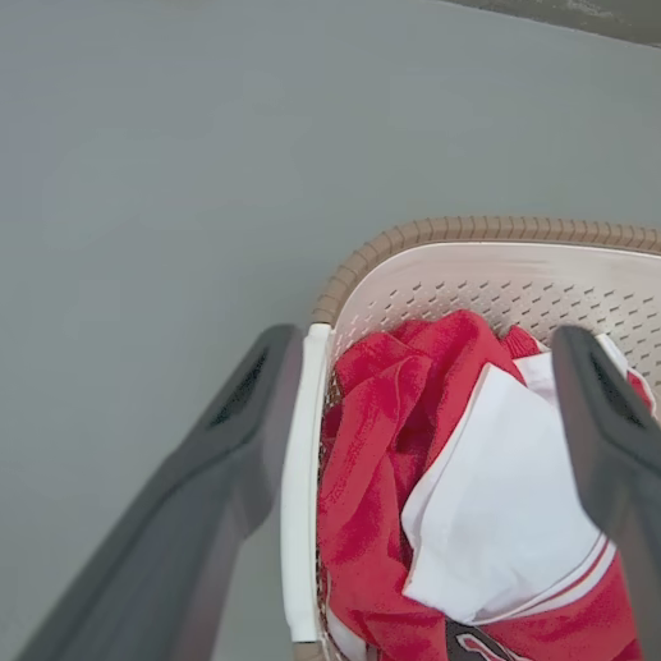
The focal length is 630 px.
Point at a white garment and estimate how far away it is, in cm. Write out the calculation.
Position in the image: (512, 550)
Endpoints: (459, 423), (523, 614)
Size in pixels = √((523 - 459)² + (614 - 423)²) = 201 px
Physical size ≈ 9.7 cm
Distance = focal length × physical size / size in pixels = 630 × 9.7 / 201 = 30.4 cm
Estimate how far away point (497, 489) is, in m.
0.307
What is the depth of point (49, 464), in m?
0.332
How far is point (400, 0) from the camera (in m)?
0.509
